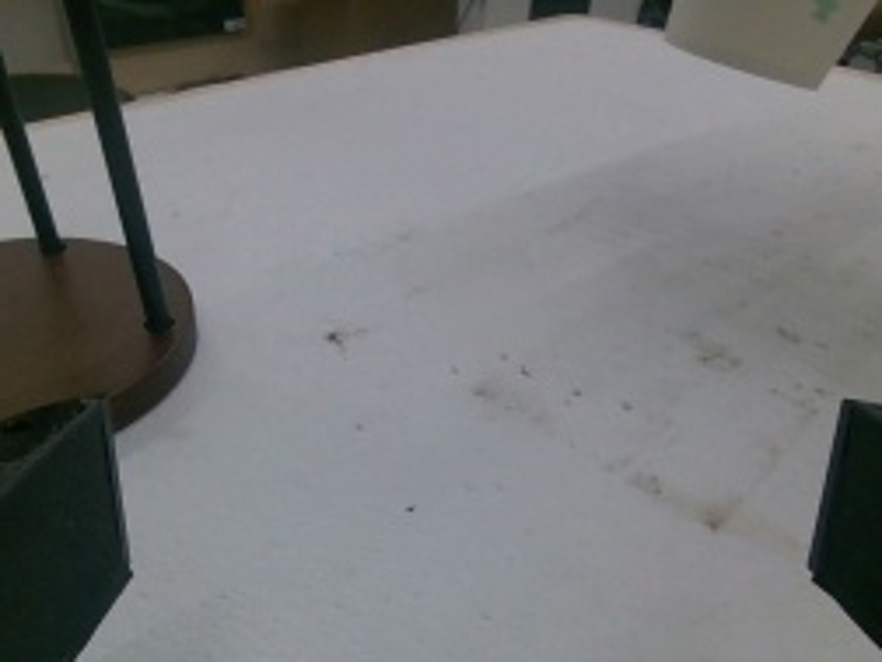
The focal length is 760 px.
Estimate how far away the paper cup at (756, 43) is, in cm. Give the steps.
Actual size ≈ 5.1 cm
Opposite edges: (673, 43), (848, 43)
Size in pixels = 848 − 673 = 175 px
Depth = focal length × actual size ÷ size in pixels = 760 × 5.1 ÷ 175 = 22.1 cm
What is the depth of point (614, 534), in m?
0.17
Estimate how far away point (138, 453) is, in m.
0.19
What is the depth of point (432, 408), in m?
0.21
